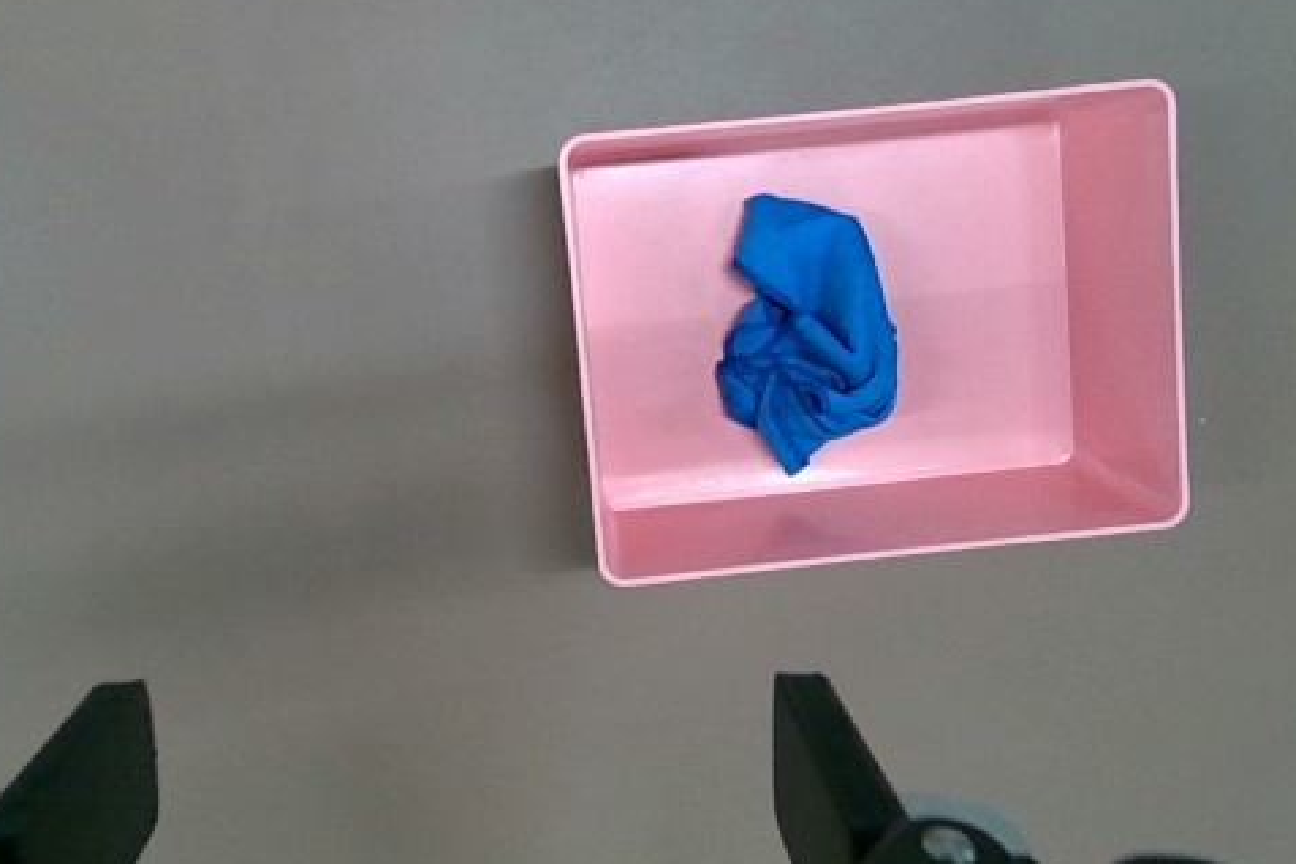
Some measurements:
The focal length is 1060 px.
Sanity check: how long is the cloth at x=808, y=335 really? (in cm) about 15.9 cm
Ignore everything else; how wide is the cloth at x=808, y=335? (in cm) about 9.6 cm
